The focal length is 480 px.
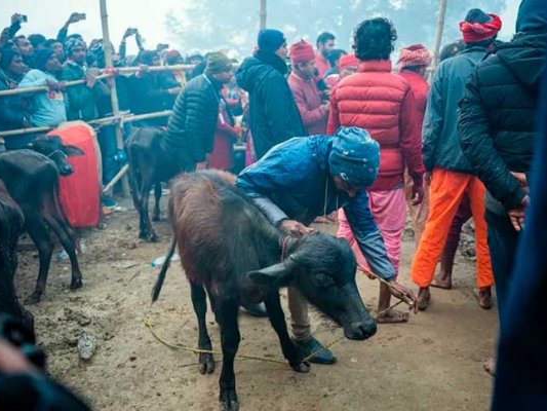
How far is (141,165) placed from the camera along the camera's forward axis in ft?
23.1

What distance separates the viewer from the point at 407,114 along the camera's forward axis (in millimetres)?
4116

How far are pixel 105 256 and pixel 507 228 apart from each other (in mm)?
4882

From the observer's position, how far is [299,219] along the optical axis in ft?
11.8

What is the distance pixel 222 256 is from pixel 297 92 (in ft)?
13.5

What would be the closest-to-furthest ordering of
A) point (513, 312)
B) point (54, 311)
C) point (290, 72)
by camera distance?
point (513, 312)
point (54, 311)
point (290, 72)

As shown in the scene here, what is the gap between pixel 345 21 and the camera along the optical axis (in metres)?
48.9

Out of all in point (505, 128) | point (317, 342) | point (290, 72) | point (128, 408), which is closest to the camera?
point (505, 128)

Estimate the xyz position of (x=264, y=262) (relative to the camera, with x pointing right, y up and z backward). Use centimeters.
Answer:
(-6, -38, -326)

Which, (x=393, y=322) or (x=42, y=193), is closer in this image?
(x=393, y=322)

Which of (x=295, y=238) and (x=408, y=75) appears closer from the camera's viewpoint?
(x=295, y=238)

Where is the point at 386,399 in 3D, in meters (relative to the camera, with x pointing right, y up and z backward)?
(0.79, -1.36, -3.40)

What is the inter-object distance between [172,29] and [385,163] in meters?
53.2

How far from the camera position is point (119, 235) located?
6901mm

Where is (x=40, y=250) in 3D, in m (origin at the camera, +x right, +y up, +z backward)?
(-2.43, -0.47, -5.08)

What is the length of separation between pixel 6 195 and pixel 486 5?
59371 millimetres

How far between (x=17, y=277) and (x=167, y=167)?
2.46 metres

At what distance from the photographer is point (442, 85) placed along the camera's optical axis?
410 cm

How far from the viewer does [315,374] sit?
3.75 m

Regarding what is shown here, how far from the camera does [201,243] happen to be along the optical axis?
3.44 metres

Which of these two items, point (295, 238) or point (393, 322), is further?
point (393, 322)

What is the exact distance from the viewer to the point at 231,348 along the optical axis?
332 cm

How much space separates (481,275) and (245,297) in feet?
7.81
